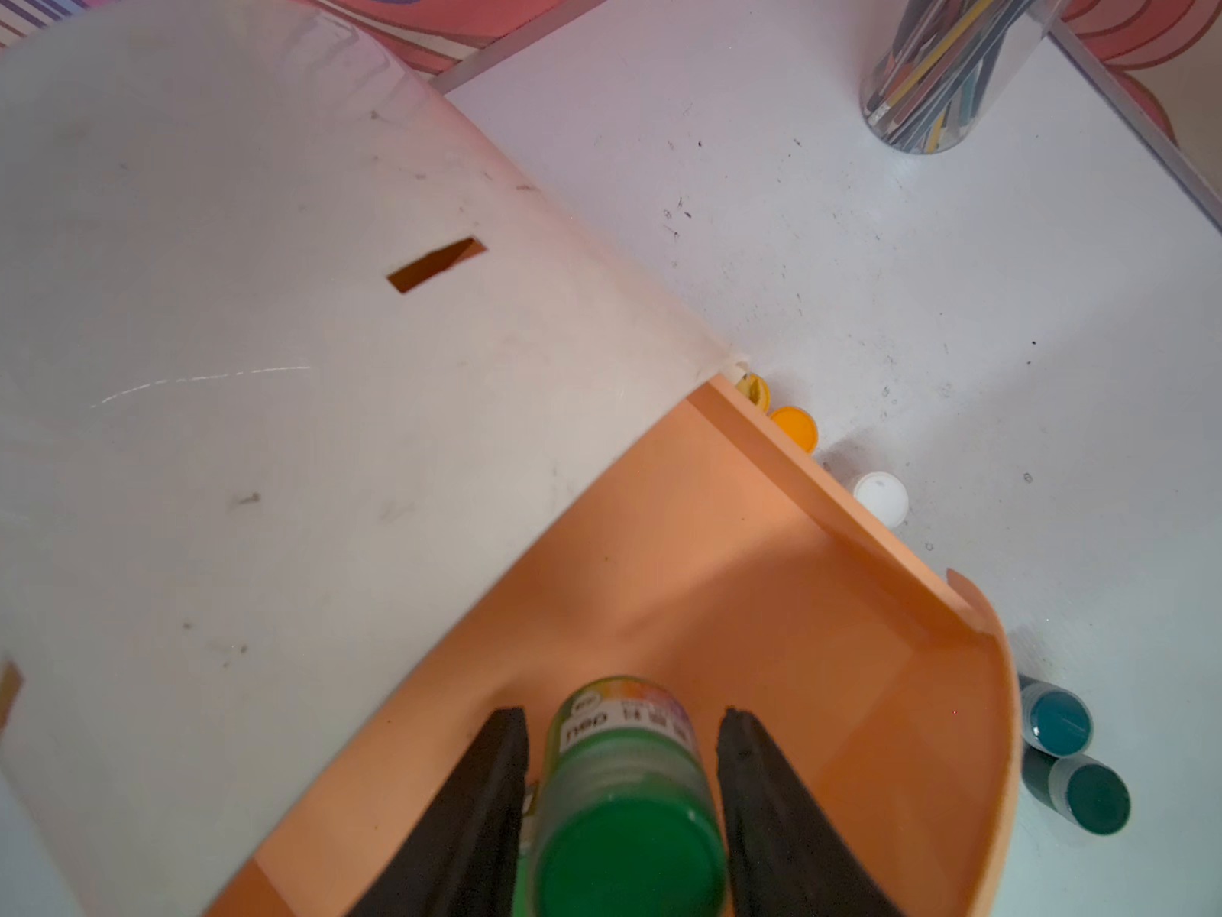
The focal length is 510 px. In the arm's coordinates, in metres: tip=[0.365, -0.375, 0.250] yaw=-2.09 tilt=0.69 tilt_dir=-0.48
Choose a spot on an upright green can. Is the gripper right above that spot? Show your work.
Upright green can: at (627, 858)
Going straight down, the gripper lands at: (619, 741)
Error right in the image: about 0.001 m
Error up in the image: about -0.011 m
Image right, in the arm's axes = (cos(yaw), sin(yaw)) = (cos(-2.09), sin(-2.09)) = (-0.496, -0.868)
Image up, in the arm's axes = (-sin(yaw), cos(yaw)) = (0.868, -0.496)
Move = error right * image right + error up * image up = 0.001 * (-0.496, -0.868) + (-0.011) * (0.868, -0.496) = (-0.010, 0.005) m
Target = tip + move = (0.365, -0.375) + (-0.010, 0.005) = (0.355, -0.370) m
Distance to move = sqrt((-0.010)^2 + 0.005^2) = 0.011 m
Lined up (within 0.02 m)? 0.011 < 0.02, so yes
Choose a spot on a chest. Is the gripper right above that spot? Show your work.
Chest: at (237, 355)
Going straight down, the gripper lands at: (619, 741)
Error right in the image: about -0.075 m
Error up in the image: about 0.067 m
Image right, in the arm's axes = (cos(yaw), sin(yaw)) = (cos(-2.09), sin(-2.09)) = (-0.496, -0.868)
Image up, in the arm's axes = (-sin(yaw), cos(yaw)) = (0.868, -0.496)
Move = error right * image right + error up * image up = -0.075 * (-0.496, -0.868) + 0.067 * (0.868, -0.496) = (0.095, 0.032) m
Target = tip + move = (0.365, -0.375) + (0.095, 0.032) = (0.460, -0.343) m
Distance to move = sqrt(0.095^2 + 0.032^2) = 0.100 m
Lined up (within 0.02 m)? 0.100 >= 0.02, so no
